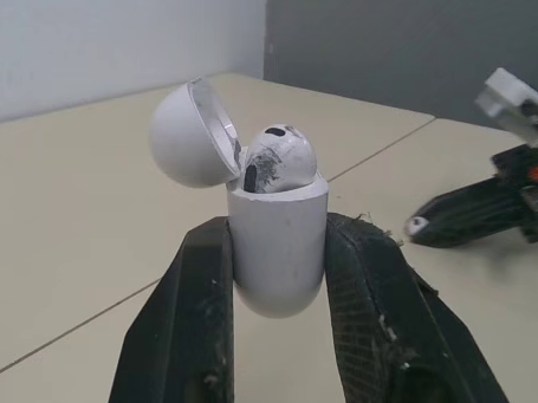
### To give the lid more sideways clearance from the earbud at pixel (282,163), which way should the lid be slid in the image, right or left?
Left

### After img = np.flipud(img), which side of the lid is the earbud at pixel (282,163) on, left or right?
Right

